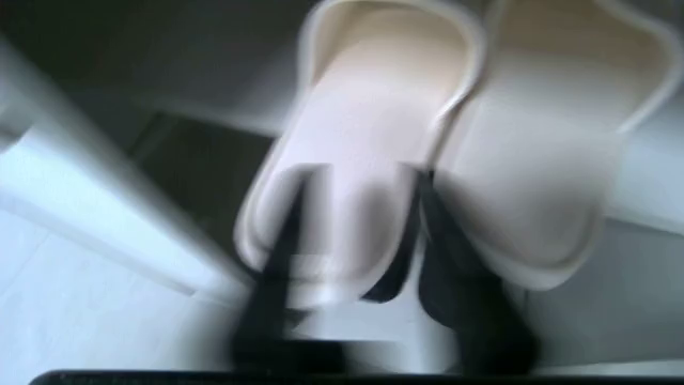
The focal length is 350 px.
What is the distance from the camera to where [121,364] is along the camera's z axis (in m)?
0.66

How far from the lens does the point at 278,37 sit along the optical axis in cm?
30.7

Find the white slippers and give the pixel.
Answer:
(363, 183)
